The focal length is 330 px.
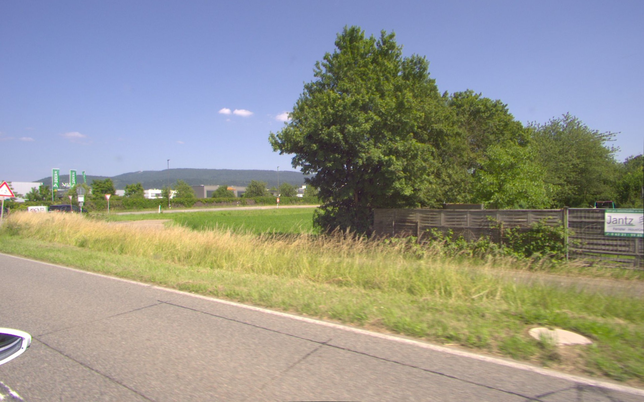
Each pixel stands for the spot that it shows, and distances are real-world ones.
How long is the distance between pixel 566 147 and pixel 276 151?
3964cm

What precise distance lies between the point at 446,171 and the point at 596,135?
36007 millimetres

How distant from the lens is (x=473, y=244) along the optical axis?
41.3ft

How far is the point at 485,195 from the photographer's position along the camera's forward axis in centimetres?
1907

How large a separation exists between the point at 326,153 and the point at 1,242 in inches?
540

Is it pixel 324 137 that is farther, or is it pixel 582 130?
pixel 582 130

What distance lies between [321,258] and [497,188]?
14.3m

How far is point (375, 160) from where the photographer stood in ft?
39.1

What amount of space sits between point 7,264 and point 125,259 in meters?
2.65

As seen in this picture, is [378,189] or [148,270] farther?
[378,189]

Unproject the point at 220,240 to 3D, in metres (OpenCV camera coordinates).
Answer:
(-3.39, 1.05, 10.96)

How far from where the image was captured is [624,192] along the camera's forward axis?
40424mm

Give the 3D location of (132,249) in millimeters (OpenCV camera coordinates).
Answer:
(-6529, 1387, 11303)

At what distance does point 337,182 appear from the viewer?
14114 millimetres

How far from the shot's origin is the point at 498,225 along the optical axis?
1223 cm

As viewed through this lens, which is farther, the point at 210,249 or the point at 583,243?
the point at 583,243

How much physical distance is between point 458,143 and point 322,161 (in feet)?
36.8

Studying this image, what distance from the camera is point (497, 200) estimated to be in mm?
17102

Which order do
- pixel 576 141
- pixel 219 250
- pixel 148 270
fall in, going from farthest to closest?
pixel 576 141
pixel 219 250
pixel 148 270

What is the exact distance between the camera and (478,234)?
12638mm

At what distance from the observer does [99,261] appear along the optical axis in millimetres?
8751

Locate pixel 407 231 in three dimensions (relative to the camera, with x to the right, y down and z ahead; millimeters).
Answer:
(3612, 1016, 14080)

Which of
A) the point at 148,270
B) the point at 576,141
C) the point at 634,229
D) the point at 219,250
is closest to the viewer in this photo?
the point at 148,270
